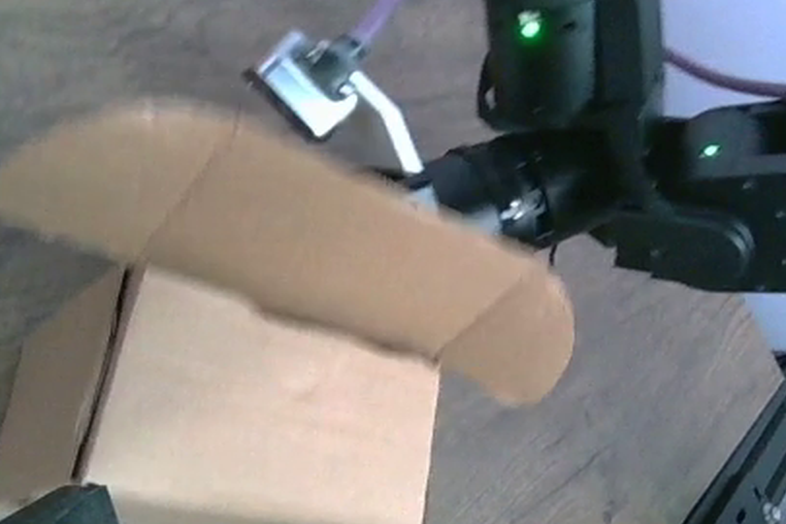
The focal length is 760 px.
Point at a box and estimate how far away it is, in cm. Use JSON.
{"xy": [243, 379], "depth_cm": 21.3}
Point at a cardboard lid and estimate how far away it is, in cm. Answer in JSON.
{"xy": [173, 185], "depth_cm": 18.7}
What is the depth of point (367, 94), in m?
0.30
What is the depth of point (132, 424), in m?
0.19
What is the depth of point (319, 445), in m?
0.22
